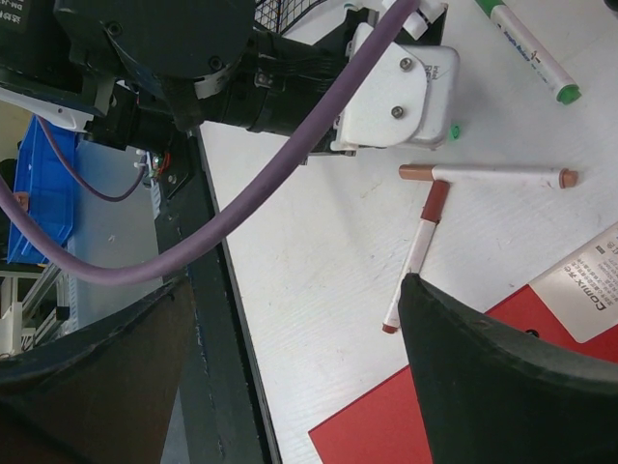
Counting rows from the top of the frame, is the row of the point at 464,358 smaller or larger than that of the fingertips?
larger

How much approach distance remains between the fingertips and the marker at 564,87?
6 in

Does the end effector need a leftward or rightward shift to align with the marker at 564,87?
right

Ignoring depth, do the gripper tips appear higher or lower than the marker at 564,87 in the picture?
lower

